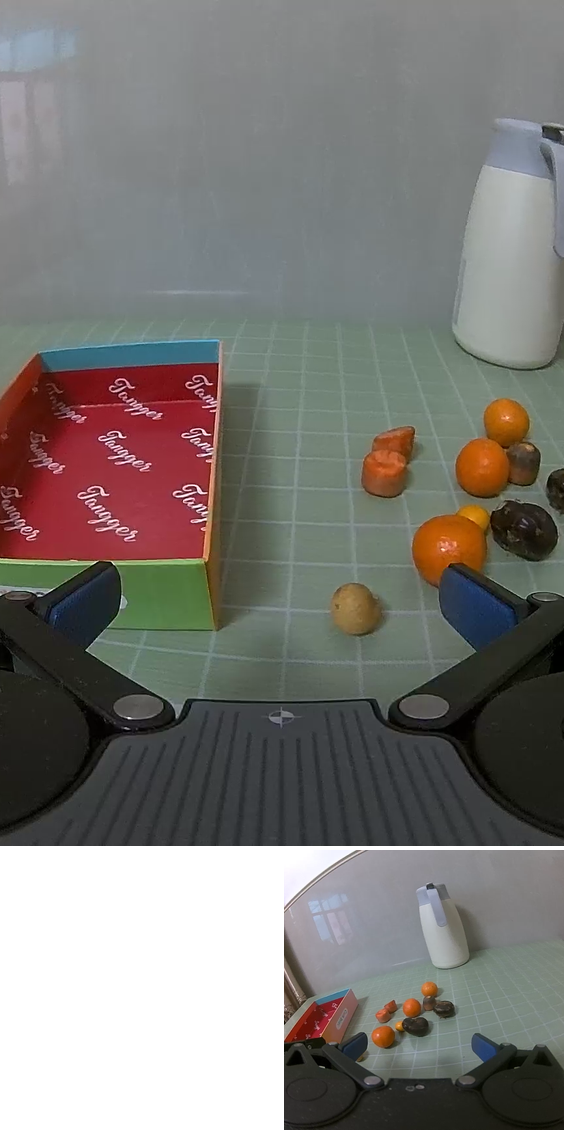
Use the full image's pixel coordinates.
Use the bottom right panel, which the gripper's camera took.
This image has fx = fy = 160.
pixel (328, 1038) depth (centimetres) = 28.4
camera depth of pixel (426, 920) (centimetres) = 43.0
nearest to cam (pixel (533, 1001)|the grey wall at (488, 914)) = pixel (533, 1001)
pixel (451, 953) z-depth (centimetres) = 45.8
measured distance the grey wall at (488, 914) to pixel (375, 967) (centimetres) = 48.9
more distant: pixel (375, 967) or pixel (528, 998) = pixel (375, 967)
